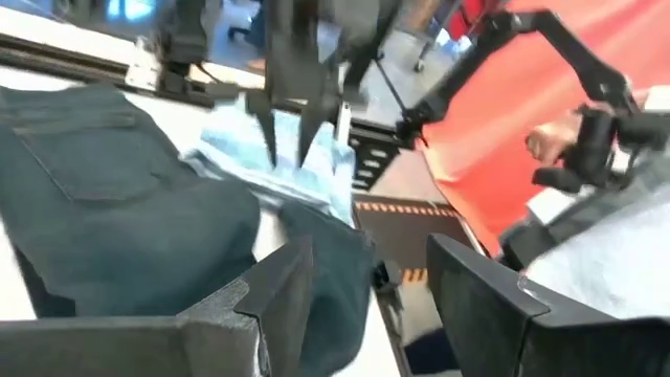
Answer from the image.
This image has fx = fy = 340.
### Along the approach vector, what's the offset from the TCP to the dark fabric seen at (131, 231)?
approximately 27.0 centimetres

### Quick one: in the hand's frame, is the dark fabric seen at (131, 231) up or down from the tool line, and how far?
13.0 centimetres down

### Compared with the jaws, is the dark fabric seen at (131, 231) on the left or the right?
left

